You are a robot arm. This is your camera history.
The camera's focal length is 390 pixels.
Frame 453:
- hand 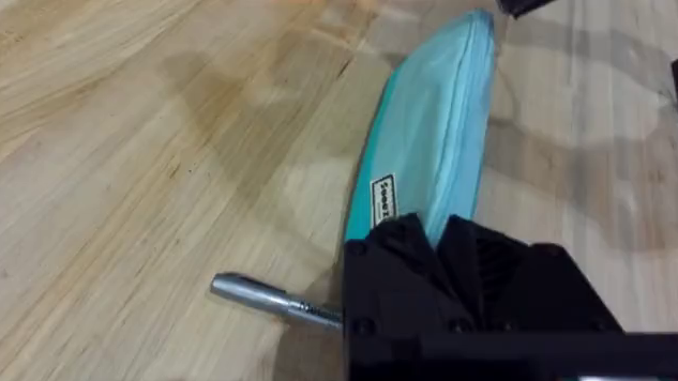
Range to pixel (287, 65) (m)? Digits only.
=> 0.331
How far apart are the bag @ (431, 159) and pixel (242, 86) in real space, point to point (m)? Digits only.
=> 0.169
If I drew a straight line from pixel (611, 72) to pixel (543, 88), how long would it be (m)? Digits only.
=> 0.136
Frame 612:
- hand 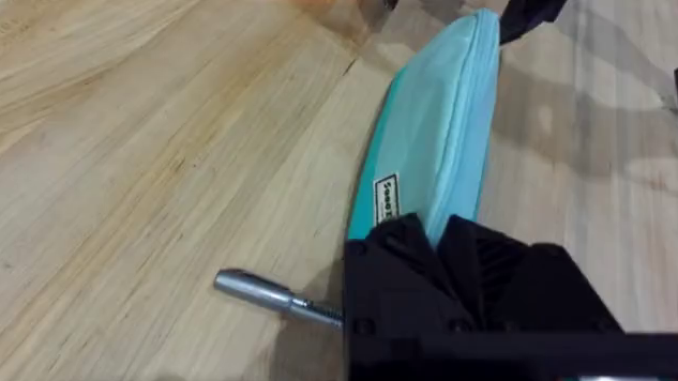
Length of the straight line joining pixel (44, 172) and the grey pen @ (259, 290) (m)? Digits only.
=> 0.143
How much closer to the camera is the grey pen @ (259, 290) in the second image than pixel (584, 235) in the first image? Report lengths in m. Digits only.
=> 0.113
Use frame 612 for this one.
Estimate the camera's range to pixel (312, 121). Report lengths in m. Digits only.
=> 0.304
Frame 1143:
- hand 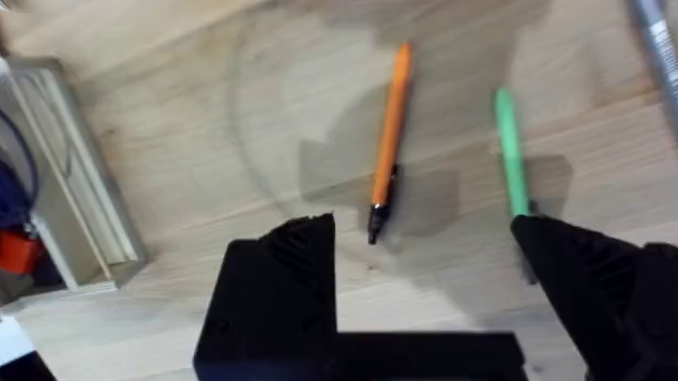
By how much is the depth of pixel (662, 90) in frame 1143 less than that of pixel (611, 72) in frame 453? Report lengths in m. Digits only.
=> 0.246
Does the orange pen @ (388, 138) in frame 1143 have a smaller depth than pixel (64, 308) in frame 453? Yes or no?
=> No.
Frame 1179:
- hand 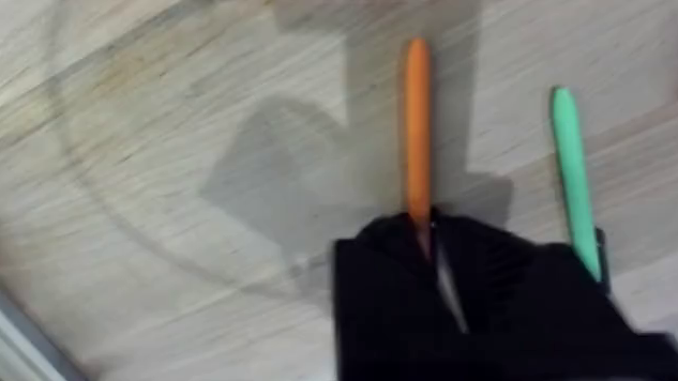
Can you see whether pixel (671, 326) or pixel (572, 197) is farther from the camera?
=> pixel (671, 326)
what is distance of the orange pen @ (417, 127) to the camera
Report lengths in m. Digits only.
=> 0.178
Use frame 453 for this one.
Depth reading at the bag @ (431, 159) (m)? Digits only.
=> 0.212
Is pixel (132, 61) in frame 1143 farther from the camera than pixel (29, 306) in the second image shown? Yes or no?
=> Yes.
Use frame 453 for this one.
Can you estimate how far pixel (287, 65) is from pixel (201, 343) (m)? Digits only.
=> 0.226
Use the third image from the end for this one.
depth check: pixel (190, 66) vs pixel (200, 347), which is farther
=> pixel (190, 66)
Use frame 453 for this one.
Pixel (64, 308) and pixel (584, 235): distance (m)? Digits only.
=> 0.370
